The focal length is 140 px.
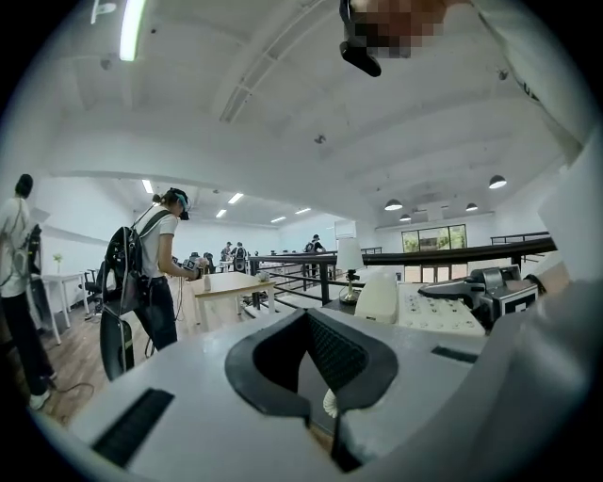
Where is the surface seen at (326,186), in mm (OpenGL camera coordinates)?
(682, 1520, -3953)

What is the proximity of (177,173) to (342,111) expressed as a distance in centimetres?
308.2

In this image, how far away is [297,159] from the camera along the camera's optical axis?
3.154 m

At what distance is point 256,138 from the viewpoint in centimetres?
242.5

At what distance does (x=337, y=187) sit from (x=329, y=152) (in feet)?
3.920

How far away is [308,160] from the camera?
11.146 feet

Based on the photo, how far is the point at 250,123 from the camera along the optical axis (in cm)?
227.6

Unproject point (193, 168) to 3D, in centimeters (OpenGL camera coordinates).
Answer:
(-165.0, 106.0, -170.1)

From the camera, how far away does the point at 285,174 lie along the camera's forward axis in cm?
293.7

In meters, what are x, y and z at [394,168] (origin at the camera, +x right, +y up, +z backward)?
(3.000, 2.340, -3.910)

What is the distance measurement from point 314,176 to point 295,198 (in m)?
0.955

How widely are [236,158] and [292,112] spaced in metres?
1.390

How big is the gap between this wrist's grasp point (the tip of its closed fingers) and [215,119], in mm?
3168

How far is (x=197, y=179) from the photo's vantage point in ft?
5.766

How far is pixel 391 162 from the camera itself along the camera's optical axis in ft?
12.033

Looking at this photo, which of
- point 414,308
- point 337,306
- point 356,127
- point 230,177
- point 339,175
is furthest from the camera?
point 339,175

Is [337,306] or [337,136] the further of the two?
[337,136]

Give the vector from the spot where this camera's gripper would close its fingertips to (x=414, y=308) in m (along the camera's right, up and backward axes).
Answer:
(0.157, -0.050, -0.057)

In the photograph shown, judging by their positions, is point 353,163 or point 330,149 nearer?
point 330,149

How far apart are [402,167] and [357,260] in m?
4.919

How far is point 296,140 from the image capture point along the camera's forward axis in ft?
9.639

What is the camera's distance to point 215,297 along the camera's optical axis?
3.532ft

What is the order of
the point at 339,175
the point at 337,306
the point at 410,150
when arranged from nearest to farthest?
the point at 337,306 → the point at 410,150 → the point at 339,175

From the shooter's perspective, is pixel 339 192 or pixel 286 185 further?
pixel 339 192

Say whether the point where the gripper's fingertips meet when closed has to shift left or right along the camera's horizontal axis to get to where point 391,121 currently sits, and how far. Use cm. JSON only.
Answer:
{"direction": "right", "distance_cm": 195.7}

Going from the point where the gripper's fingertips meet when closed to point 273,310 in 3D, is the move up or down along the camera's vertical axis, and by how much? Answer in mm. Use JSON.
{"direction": "down", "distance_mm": 750}

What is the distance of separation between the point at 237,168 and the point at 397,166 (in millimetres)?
4606
